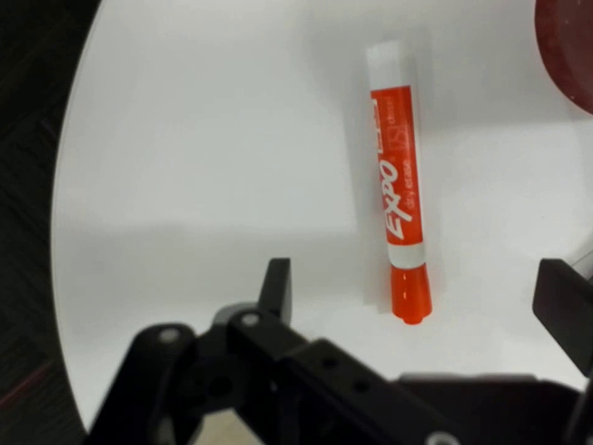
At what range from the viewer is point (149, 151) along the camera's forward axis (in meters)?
0.202

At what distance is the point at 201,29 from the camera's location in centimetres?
18.9

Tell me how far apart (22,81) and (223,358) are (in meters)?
1.029

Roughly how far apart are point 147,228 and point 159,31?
85mm

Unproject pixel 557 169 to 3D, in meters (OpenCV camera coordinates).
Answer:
(0.116, -0.023, 0.194)

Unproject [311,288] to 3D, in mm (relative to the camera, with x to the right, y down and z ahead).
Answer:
(8, 32, 218)

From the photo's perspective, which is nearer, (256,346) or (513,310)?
(256,346)

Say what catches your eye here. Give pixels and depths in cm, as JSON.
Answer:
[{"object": "marker", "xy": [399, 179], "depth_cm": 19.0}, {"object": "red cap", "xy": [411, 293], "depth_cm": 20.6}, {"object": "tabletop", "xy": [206, 154], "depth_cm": 20.2}]

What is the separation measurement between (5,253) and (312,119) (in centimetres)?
107.8

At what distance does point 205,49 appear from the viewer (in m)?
0.191

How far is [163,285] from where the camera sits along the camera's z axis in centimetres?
22.0

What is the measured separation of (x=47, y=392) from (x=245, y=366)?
1.250 metres

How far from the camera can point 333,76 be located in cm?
19.1

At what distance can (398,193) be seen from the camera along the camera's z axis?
19.3cm

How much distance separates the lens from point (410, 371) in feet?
0.749

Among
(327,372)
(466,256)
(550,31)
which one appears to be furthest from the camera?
(466,256)

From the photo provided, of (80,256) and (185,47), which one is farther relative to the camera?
(80,256)

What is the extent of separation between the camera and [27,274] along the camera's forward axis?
41.71 inches
